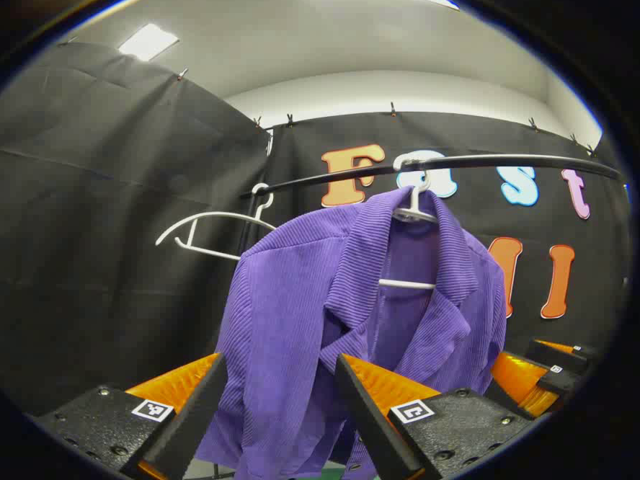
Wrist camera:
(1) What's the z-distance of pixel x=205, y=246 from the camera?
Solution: Approximately 73 centimetres
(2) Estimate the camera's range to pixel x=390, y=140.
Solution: Approximately 86 centimetres
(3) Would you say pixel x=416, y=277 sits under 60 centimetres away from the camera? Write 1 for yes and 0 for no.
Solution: 1
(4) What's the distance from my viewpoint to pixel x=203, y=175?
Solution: Approximately 76 centimetres
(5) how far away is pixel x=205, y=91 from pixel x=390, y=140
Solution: Approximately 87 centimetres
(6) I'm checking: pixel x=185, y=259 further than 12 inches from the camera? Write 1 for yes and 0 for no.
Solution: 1
